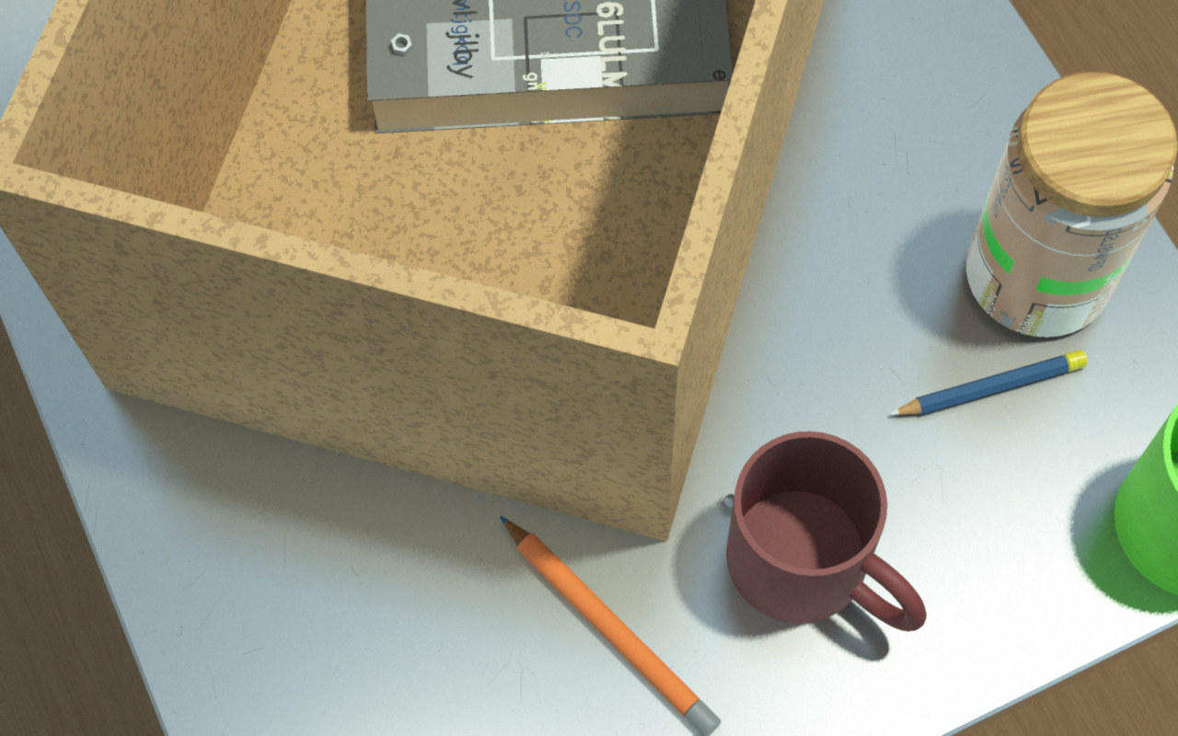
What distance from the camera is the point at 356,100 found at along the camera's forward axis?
3.440 feet

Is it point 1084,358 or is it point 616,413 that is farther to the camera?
point 1084,358

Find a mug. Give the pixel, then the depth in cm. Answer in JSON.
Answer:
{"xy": [814, 527], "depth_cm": 94.6}

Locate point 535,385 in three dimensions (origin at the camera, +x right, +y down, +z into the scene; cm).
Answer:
(-2.3, 0.7, 80.9)

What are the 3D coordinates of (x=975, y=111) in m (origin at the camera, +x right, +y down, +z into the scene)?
(0.210, -0.139, 1.042)

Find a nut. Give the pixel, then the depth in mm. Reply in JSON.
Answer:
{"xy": [401, 39], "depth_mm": 1019}

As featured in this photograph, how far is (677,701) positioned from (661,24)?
0.361m

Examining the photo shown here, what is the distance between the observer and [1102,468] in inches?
37.77

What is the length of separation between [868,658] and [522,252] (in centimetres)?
27.7

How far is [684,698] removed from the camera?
2.972ft

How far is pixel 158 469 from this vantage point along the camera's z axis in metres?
0.969

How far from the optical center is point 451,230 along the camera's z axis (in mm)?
1016

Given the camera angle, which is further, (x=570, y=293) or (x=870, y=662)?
(x=570, y=293)

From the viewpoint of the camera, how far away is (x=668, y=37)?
1.020 m

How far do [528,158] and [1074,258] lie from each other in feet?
0.980

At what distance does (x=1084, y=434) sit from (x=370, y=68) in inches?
16.40

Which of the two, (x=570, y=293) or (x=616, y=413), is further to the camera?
(x=570, y=293)

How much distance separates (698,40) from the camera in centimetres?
101.9

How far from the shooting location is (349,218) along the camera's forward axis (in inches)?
40.16
